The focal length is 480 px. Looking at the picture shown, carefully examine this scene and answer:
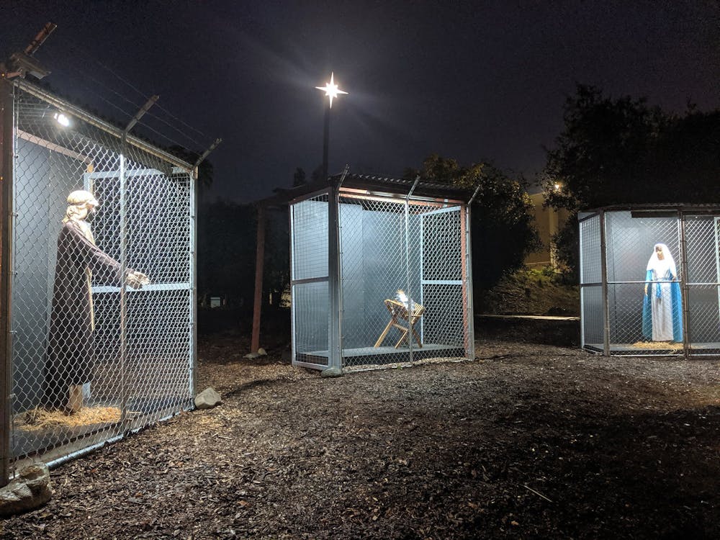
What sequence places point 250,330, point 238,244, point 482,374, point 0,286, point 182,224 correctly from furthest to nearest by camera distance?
point 238,244
point 250,330
point 482,374
point 182,224
point 0,286

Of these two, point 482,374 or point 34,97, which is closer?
point 34,97

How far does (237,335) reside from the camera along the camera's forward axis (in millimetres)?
12617

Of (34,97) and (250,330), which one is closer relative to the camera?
(34,97)

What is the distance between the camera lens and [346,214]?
888 centimetres

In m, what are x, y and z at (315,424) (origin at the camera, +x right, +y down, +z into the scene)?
(-0.43, 1.48, 4.56)

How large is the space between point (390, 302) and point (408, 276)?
3.50 ft

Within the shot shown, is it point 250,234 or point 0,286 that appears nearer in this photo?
point 0,286

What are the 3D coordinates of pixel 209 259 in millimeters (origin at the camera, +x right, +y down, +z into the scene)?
(-6499, -452, 20641)

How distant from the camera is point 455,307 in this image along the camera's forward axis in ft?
31.2

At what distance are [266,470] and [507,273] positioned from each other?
65.9ft

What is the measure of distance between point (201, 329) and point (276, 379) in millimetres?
8250

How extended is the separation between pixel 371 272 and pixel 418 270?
3.51ft

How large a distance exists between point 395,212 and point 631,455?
21.1 ft

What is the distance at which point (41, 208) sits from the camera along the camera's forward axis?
4480 millimetres

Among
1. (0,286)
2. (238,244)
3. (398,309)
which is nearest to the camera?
(0,286)

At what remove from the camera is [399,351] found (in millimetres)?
8211

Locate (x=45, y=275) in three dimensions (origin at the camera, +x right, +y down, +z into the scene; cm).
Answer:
(-300, 5, 454)

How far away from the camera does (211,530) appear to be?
257cm

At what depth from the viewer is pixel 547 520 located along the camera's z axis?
2.66 meters

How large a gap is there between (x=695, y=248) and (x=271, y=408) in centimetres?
983

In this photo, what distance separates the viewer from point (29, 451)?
3.40 m

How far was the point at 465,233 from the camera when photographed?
28.2 ft
